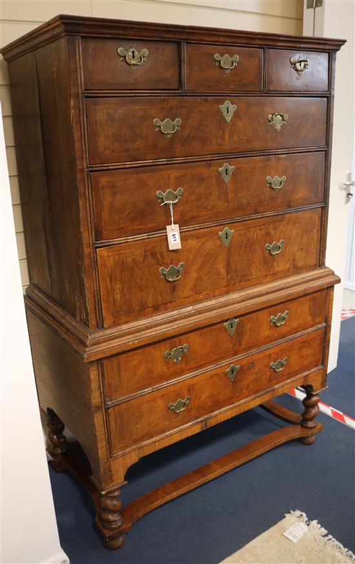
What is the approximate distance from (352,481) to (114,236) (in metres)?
1.55

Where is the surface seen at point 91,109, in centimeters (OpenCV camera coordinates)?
(-25, -51, 151)

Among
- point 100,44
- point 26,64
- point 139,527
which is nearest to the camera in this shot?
point 100,44

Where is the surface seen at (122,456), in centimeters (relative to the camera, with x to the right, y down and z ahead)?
(-20, 64, 186)

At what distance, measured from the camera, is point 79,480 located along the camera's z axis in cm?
223

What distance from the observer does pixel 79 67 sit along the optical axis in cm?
146

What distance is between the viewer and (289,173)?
203 cm

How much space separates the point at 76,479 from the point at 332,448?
123 centimetres

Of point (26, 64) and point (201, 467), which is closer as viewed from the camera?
point (26, 64)

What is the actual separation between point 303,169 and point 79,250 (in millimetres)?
1002

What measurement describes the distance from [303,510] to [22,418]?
4.02ft

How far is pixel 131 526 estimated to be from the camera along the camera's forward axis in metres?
2.04

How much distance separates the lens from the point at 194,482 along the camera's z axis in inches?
84.7

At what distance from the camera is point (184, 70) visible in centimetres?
166

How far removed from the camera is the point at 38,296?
6.76ft

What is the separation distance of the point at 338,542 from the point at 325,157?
4.99 feet

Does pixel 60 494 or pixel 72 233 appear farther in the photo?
pixel 60 494

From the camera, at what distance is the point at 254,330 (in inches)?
82.7

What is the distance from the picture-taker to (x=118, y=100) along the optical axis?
1.55 metres

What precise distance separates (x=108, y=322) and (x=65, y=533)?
0.96 m

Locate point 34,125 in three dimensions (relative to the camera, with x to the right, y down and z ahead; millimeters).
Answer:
(-498, -546, 1778)

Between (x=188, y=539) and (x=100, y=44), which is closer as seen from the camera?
(x=100, y=44)

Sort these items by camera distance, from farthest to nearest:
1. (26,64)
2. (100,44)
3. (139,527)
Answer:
(139,527) → (26,64) → (100,44)
